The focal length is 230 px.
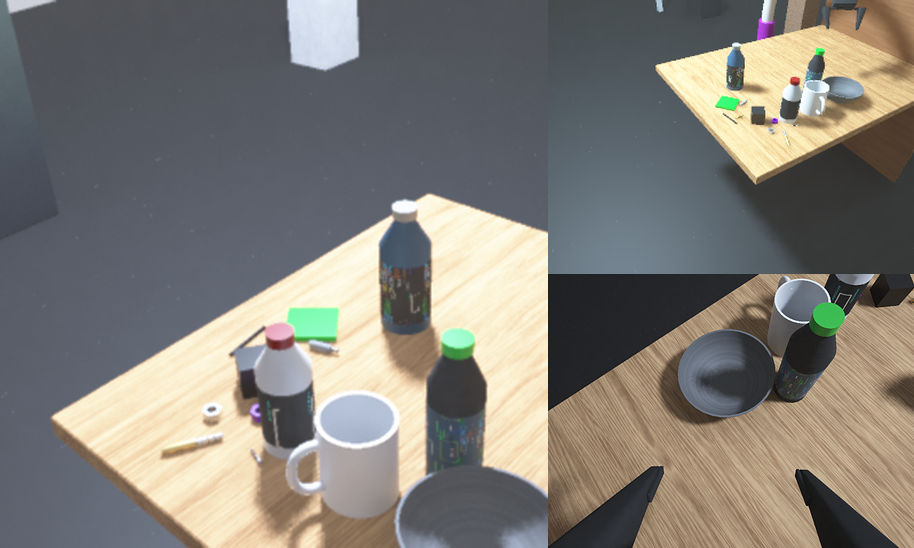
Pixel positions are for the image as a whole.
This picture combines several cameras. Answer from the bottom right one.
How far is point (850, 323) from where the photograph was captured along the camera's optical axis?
1.375ft

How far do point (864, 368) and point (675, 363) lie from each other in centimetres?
32.8

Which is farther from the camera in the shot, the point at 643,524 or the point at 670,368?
the point at 670,368

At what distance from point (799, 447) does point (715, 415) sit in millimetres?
141

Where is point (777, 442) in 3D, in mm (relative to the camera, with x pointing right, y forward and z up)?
(73, 359, -50)

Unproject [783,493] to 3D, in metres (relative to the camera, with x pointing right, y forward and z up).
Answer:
(0.078, 0.337, -0.121)

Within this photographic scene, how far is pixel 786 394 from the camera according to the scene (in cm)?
35.1

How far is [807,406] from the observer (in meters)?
0.375

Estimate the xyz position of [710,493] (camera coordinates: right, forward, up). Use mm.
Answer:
(-31, 341, -122)

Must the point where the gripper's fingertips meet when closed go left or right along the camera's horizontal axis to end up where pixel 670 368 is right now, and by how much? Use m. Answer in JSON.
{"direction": "left", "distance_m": 0.106}

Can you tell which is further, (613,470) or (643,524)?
(613,470)

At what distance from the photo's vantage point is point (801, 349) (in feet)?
0.827

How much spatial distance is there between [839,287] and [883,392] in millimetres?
182

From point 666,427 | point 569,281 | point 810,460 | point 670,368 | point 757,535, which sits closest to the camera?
point 757,535

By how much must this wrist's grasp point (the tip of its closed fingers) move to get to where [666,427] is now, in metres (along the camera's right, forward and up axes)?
(-0.104, 0.211, 0.015)

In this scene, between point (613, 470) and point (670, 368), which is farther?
point (670, 368)

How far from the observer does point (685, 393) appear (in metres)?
0.336

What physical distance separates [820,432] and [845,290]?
22.1 cm

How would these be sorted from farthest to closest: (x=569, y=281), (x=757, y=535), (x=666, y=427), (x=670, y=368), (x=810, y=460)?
(x=569, y=281), (x=670, y=368), (x=666, y=427), (x=810, y=460), (x=757, y=535)

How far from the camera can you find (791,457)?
0.352 metres

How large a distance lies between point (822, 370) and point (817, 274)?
0.952 feet

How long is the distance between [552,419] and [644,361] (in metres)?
0.181

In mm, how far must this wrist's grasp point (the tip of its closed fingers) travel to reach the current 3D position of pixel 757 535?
212

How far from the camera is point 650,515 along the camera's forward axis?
1.098 feet

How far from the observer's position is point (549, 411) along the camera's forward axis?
1.277 ft

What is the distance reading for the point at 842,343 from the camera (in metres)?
0.407

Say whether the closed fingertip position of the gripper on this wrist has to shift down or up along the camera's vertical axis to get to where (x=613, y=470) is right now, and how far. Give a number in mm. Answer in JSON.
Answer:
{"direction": "down", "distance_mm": 50}
